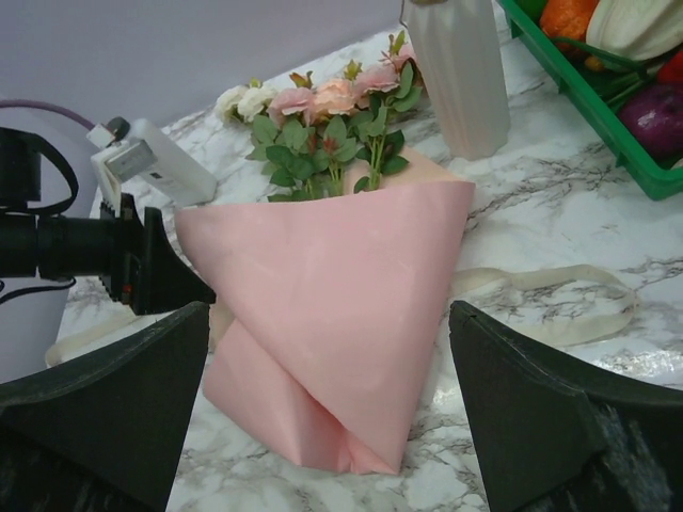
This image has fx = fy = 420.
To keep the marble in view, which half of the photo should you cover, the left or right?

left

With col = int(2 * x / width), which index would the marble get, column 0 or column 1?

column 1

